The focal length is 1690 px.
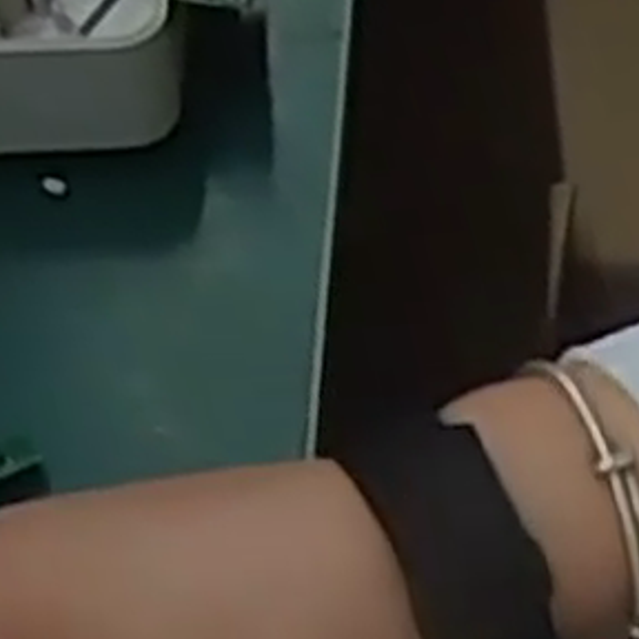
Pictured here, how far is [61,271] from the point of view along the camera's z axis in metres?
0.478

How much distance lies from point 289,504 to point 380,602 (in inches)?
1.02

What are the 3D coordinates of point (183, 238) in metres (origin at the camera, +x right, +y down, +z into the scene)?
(-0.039, -0.023, 0.489)

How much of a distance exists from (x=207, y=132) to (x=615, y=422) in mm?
221

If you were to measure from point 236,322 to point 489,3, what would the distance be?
0.551 metres

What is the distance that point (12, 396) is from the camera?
45.0 cm

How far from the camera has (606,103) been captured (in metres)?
1.024

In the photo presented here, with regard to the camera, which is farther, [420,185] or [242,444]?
[420,185]

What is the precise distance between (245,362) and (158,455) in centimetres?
3.8

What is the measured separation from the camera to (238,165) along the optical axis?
0.503m

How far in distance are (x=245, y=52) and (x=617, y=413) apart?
0.820 feet

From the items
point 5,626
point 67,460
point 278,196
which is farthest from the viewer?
point 278,196

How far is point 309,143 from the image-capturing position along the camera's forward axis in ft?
1.682

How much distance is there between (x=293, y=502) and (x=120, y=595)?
0.037 metres

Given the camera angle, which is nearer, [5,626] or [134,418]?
[5,626]

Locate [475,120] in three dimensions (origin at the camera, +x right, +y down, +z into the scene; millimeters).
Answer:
(84, -107, 912)

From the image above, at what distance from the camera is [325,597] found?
0.303 m

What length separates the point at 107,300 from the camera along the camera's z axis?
0.473 metres

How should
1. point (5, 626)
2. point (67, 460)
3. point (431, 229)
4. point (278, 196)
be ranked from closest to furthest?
point (5, 626) < point (67, 460) < point (278, 196) < point (431, 229)

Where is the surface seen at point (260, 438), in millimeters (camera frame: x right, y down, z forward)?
(-16, 32, 454)

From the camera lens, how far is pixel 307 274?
1.606ft

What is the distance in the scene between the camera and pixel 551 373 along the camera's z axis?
0.338 m

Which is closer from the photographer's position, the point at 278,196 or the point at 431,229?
the point at 278,196
